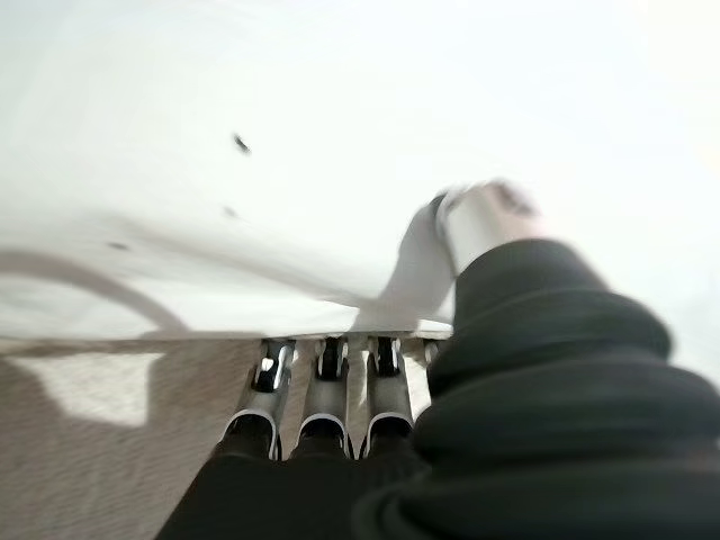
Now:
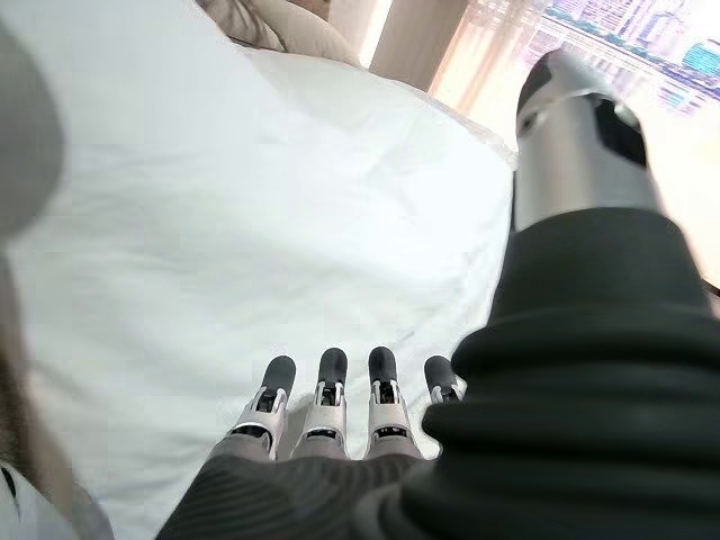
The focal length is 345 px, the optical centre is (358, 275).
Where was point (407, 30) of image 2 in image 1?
out of view
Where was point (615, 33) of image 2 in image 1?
out of view
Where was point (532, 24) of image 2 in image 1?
out of view
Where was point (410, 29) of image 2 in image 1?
out of view
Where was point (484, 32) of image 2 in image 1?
out of view
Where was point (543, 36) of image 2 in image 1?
out of view
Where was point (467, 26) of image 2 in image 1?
out of view
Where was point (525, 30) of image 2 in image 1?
out of view
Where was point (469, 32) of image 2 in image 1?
out of view
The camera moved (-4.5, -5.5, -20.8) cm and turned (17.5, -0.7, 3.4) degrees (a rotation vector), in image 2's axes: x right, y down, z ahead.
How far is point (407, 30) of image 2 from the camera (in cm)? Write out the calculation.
Match in image 1: out of view, so can't triangulate
Depth by eye ≈ 268.8 cm
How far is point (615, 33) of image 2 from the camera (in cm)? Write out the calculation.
Match in image 1: out of view, so can't triangulate
Depth by eye ≈ 218.6 cm
